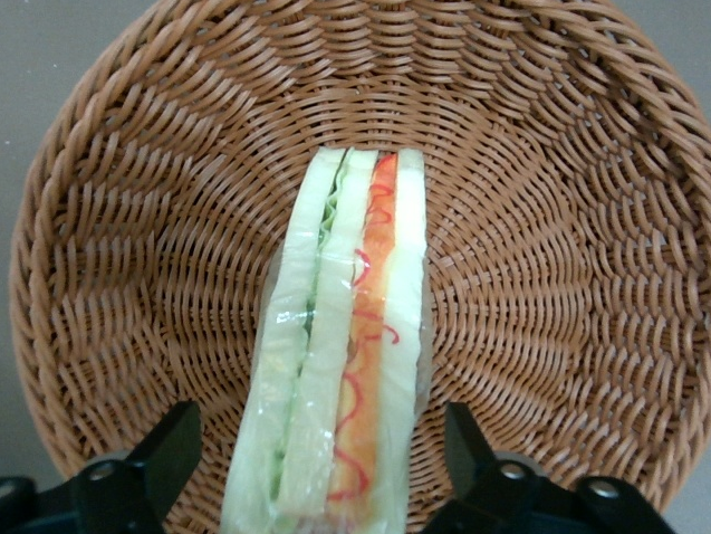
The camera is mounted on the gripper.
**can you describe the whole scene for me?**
a sandwich in clear plastic wrap sits in a round brown woven basket, with green, orange and red filling showing between slices of white bread. two black gripper fingers reach in from the bottom of the view, one on each side of the sandwich. the basket is on a plain grey surface.

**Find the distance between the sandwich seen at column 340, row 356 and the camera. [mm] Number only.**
128

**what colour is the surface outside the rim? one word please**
grey

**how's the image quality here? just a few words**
a bit soft, but evenly lit

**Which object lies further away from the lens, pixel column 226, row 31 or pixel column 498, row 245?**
pixel column 498, row 245

